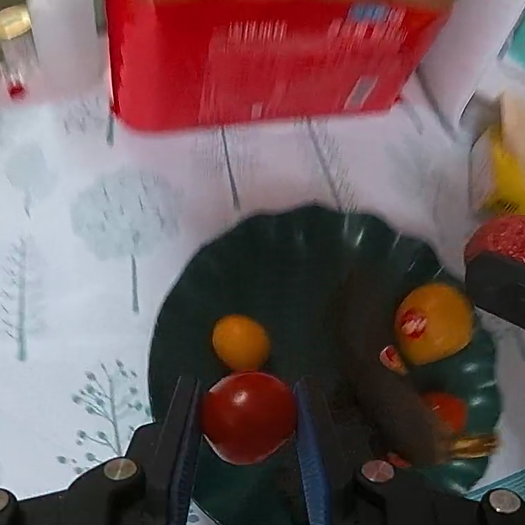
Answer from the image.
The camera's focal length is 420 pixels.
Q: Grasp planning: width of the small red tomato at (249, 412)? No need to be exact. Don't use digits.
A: Three centimetres
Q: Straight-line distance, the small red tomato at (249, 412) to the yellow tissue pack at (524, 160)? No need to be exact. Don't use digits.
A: Thirty-six centimetres
